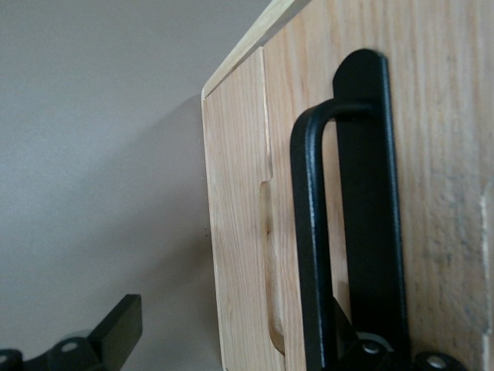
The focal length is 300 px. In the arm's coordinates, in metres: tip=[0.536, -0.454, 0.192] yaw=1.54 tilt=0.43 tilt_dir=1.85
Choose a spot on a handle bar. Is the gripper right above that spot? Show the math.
Handle bar: pixel (310, 232)
Spot straight below the gripper: (171, 231)
Offset right in the image: about 0.005 m
Offset up in the image: about 0.040 m
Image right, in the arm's axes = (cos(yaw), sin(yaw)) = (cos(1.54), sin(1.54)) = (0.031, 1.000)
Image up, in the arm's axes = (-sin(yaw), cos(yaw)) = (-1.000, 0.031)
Move = offset right * image right + offset up * image up = 0.005 * (0.031, 1.000) + 0.040 * (-1.000, 0.031) = (-0.040, 0.006) m
Goal = tip + move = (0.536, -0.454) + (-0.040, 0.006) = (0.496, -0.448) m
Length of the move = sqrt((-0.040)^2 + 0.006^2) = 0.040 m
Lined up (within 0.02 m)? 0.040 >= 0.02, so no
